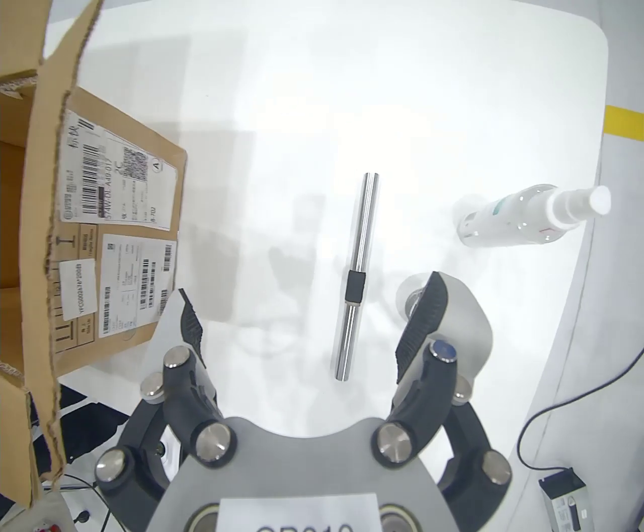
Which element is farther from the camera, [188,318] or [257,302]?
[257,302]

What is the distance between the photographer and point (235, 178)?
0.288 meters

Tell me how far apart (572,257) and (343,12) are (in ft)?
1.171

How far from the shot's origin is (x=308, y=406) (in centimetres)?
29.4

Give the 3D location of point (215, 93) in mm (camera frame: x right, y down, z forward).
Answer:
(-118, -212, 284)

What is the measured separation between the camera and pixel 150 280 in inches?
10.93

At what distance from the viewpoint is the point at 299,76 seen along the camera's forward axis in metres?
0.263

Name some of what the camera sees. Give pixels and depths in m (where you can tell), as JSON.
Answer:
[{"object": "metal rod", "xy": [359, 273], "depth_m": 0.257}, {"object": "small black adapter", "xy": [564, 496]}, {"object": "white spray bottle", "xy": [524, 216], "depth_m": 0.145}]

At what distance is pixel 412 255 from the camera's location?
256 millimetres

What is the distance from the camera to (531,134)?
224mm

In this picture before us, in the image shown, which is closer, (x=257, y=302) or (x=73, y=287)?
(x=73, y=287)

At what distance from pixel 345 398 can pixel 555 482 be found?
1.059m

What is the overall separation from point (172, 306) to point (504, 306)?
293 mm

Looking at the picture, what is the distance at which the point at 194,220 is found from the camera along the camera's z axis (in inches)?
11.95

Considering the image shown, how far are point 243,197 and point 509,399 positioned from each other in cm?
37.1

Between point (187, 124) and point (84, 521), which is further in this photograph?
point (84, 521)

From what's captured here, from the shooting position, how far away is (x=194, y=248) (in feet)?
1.008

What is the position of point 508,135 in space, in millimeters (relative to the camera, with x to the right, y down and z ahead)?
(199, -134, 228)
